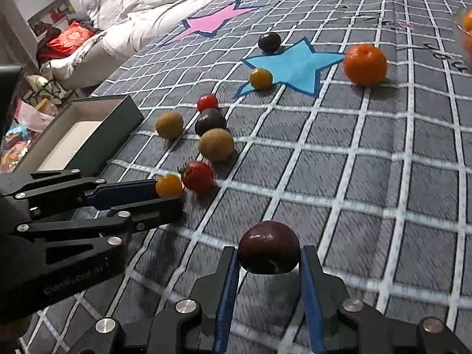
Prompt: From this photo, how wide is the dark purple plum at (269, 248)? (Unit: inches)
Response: 1.1 inches.

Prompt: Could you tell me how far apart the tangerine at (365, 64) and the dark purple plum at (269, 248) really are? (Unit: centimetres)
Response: 17.2 centimetres.

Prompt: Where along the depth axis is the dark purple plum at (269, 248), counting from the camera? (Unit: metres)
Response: 0.114 metres.

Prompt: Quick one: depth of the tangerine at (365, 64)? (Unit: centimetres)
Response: 19.8 centimetres.

